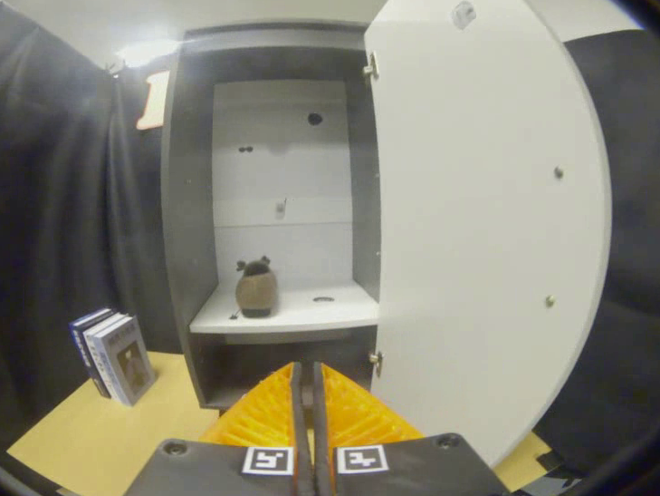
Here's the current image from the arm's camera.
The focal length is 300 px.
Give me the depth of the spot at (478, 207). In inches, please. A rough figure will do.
Estimated at 10in.

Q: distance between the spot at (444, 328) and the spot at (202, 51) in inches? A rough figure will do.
Roughly 24in in a straight line.

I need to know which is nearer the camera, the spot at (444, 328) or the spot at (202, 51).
The spot at (444, 328), it seems.

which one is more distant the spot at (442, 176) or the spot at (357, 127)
Probably the spot at (357, 127).

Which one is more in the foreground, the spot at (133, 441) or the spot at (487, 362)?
The spot at (487, 362), I think.

